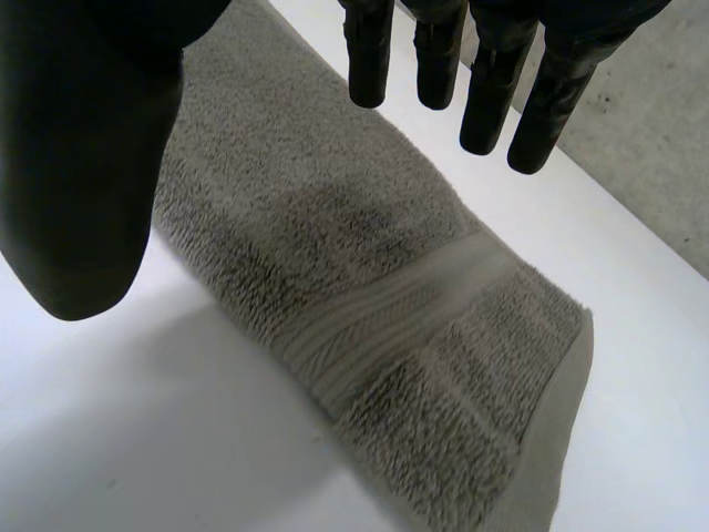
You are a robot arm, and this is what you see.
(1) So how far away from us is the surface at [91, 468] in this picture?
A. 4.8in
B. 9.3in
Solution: A
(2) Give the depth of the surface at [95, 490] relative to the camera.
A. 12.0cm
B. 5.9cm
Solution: A
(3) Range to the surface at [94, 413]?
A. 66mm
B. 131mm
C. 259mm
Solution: B
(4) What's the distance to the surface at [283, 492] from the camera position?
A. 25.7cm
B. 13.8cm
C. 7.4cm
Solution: B
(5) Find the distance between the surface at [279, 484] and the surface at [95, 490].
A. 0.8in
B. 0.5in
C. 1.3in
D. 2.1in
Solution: D
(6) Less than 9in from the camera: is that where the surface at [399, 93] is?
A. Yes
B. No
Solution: B
